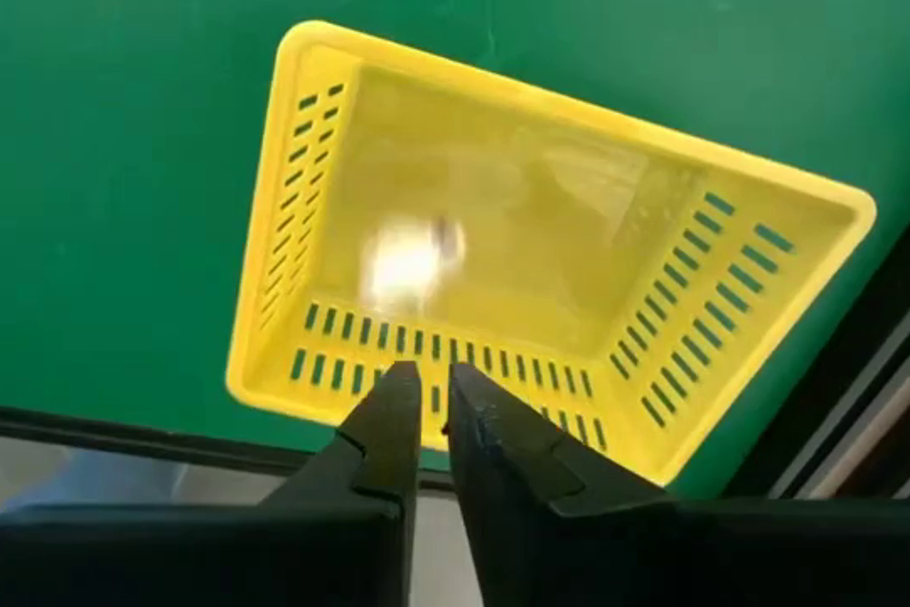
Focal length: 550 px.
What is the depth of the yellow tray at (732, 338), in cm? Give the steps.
True size ≈ 15.6 cm
Opposite edges: (252, 203), (767, 358)
Size in pixels = sqrt((767 - 252)^2 + (358 - 203)^2) = 538 px
Depth = focal length * true size / size in pixels = 550 * 15.6 / 538 = 15.9 cm
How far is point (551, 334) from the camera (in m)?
0.224
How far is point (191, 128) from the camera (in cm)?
18.5
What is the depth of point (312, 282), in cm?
21.3
